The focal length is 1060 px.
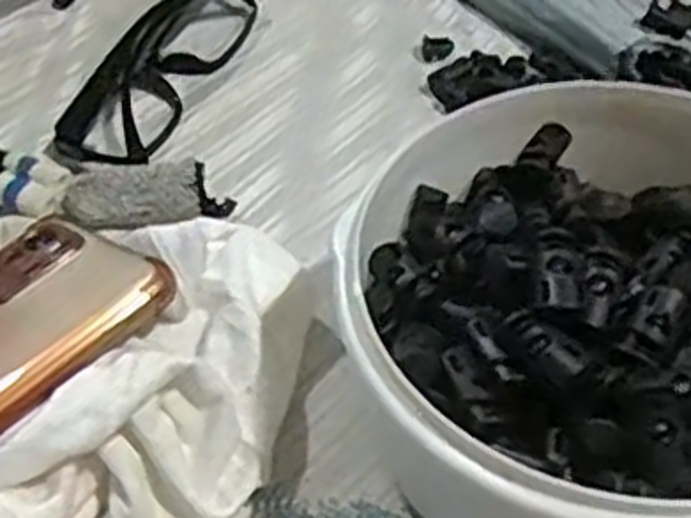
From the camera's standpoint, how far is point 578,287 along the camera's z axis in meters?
0.29

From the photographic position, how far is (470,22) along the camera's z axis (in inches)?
19.98

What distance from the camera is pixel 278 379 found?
35.5cm

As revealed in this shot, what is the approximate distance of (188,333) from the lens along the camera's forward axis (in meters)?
0.36

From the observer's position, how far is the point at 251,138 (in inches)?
17.99

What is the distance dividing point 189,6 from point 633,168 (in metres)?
0.23

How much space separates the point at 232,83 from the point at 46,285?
0.17m

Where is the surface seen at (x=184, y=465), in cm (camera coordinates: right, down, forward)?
(-5.0, 6.4, 32.3)

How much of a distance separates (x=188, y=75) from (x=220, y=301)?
167mm

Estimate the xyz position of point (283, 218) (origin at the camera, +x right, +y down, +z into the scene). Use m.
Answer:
(-0.025, -0.016, 0.423)

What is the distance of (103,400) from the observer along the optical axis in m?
0.31

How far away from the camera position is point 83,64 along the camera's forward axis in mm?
464

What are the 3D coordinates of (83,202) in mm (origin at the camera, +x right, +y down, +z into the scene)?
(-103, -22, 415)

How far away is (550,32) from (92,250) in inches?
9.21

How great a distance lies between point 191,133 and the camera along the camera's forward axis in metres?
0.46

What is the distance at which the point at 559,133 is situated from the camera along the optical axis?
0.36 m
